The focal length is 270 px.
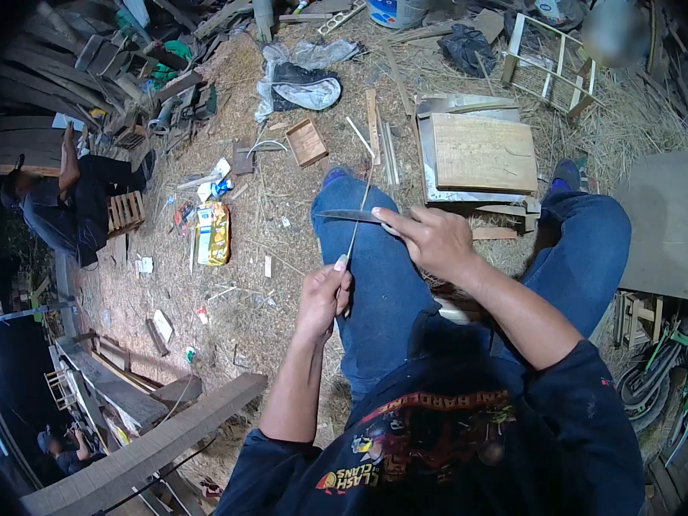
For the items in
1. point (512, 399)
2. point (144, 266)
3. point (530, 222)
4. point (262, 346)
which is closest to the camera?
point (512, 399)

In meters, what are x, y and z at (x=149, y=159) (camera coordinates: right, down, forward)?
(-1.194, -0.612, 1.215)

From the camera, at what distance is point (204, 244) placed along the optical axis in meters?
1.082

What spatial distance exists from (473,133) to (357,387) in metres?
0.646

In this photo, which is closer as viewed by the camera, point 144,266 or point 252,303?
point 252,303

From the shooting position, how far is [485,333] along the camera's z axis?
43.4 centimetres

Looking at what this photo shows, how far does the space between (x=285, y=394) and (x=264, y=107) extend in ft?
3.320

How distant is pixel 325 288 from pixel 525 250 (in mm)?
754

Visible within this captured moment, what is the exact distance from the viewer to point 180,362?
119.2 centimetres

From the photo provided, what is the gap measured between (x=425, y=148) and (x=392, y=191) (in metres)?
0.255

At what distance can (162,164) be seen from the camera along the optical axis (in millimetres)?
1167

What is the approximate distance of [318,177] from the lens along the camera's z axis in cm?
93.3

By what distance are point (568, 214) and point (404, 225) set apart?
0.397m

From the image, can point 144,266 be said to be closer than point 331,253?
No

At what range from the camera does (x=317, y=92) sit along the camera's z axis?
862 mm

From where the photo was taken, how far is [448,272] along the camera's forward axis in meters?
0.339

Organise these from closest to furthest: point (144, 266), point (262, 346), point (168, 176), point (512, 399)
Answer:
point (512, 399) < point (262, 346) < point (168, 176) < point (144, 266)

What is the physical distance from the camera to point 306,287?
0.368 m

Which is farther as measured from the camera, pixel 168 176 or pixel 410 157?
pixel 168 176

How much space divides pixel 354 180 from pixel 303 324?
0.758 ft

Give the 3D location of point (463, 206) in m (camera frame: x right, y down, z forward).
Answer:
(0.350, -0.154, 0.718)

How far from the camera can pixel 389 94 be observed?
82.2cm

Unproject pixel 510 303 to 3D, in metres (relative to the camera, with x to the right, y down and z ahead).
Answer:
(0.224, 0.060, 0.303)
